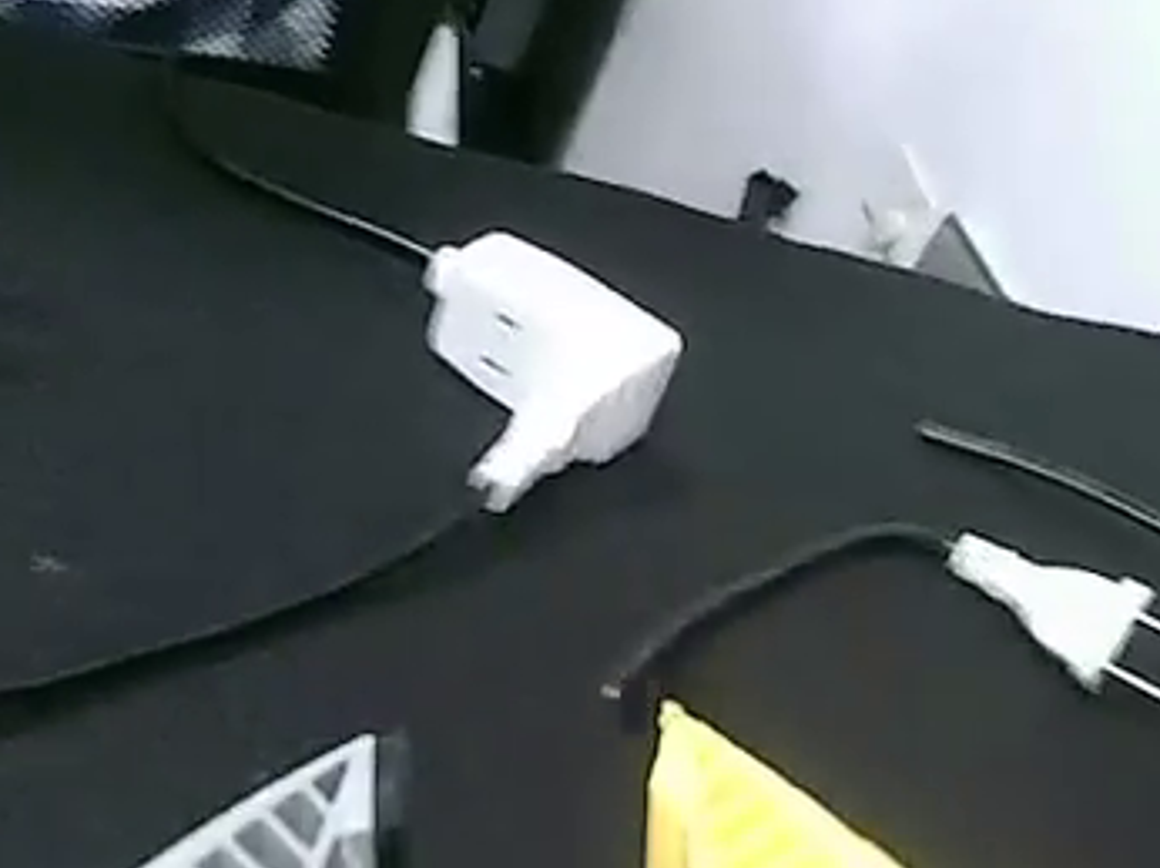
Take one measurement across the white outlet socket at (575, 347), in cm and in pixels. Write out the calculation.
Physical size ≈ 4.4 cm
Endpoints: (465, 380), (664, 322)
Size in the image = √((664 − 465)² + (380 − 322)²) = 207 px
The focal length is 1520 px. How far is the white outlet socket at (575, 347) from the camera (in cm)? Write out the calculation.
Depth = focal length × physical size ÷ size in the image = 1520 × 4.4 ÷ 207 = 32.3 cm
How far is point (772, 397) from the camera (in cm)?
36.5
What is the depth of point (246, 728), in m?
0.24
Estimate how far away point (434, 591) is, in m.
0.28
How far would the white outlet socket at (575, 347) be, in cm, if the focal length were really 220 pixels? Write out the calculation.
Depth = focal length × physical size ÷ size in the image = 220 × 4.4 ÷ 207 = 4.7 cm
